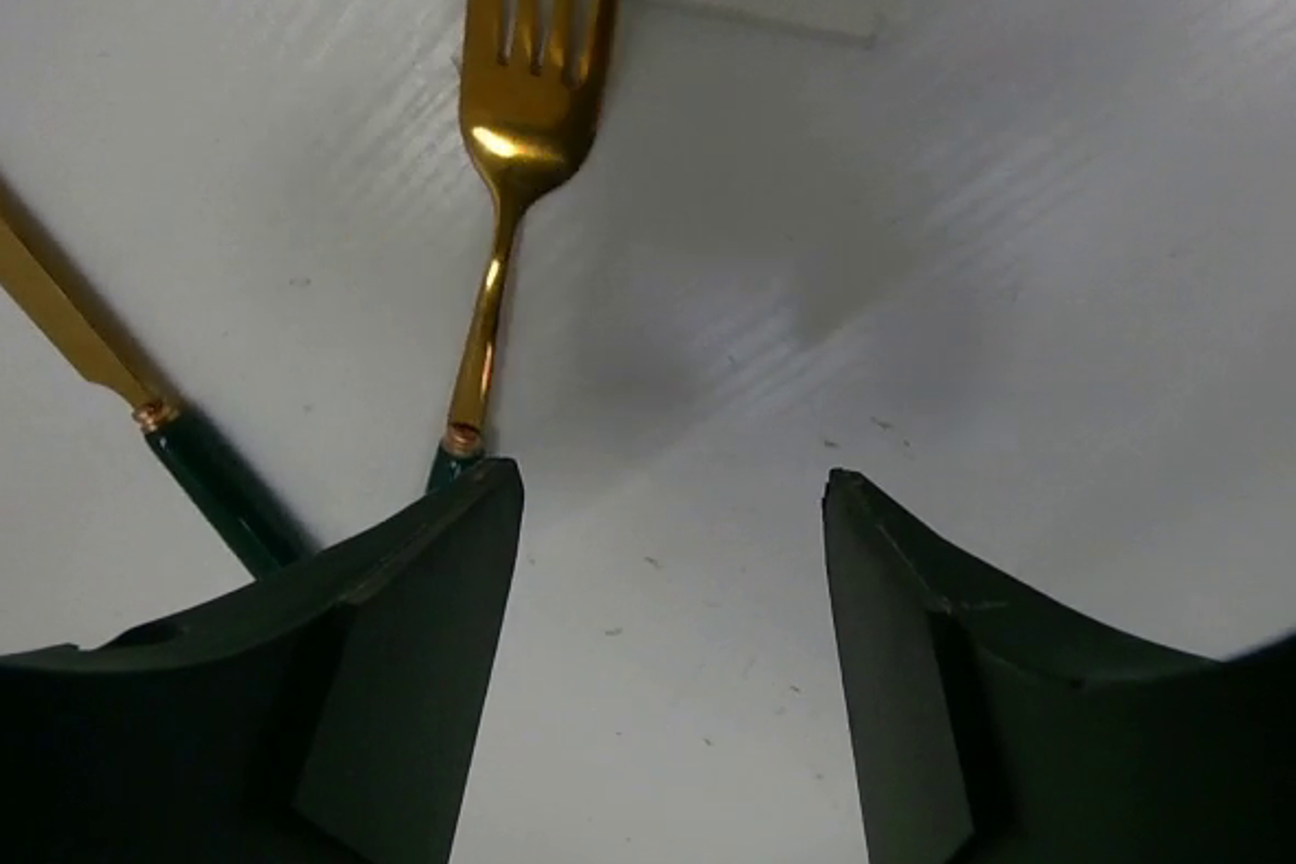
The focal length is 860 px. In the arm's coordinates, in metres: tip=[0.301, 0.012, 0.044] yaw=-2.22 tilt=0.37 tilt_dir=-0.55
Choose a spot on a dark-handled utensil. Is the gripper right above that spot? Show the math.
Dark-handled utensil: at (40, 281)
Spot straight below the gripper: (679, 392)
Error right in the picture ~ -0.124 m
Error up in the picture ~ 0.024 m
Picture right, in the arm's axes = (cos(yaw), sin(yaw)) = (cos(-2.22), sin(-2.22)) = (-0.605, -0.797)
Picture up, in the arm's axes = (-sin(yaw), cos(yaw)) = (0.797, -0.605)
Move = error right * picture right + error up * picture up = -0.124 * (-0.605, -0.797) + 0.024 * (0.797, -0.605) = (0.094, 0.084) m
New position = tip + move = (0.301, 0.012) + (0.094, 0.084) = (0.395, 0.096) m
Distance to move = sqrt(0.094**2 + 0.084**2) = 0.126 m
Lined up (within 0.02 m)? 0.126 >= 0.02, so no
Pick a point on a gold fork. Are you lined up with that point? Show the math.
Gold fork: at (529, 95)
Spot straight below the gripper: (679, 392)
Error right in the picture ~ -0.025 m
Error up in the picture ~ 0.060 m
Picture right, in the arm's axes = (cos(yaw), sin(yaw)) = (cos(-2.22), sin(-2.22)) = (-0.605, -0.797)
Picture up, in the arm's axes = (-sin(yaw), cos(yaw)) = (0.797, -0.605)
Move = error right * picture right + error up * picture up = -0.025 * (-0.605, -0.797) + 0.060 * (0.797, -0.605) = (0.063, -0.016) m
New position = tip + move = (0.301, 0.012) + (0.063, -0.016) = (0.364, -0.004) m
Distance to move = sqrt(0.063**2 + (-0.016)**2) = 0.065 m
Lined up (within 0.02 m)? 0.065 >= 0.02, so no
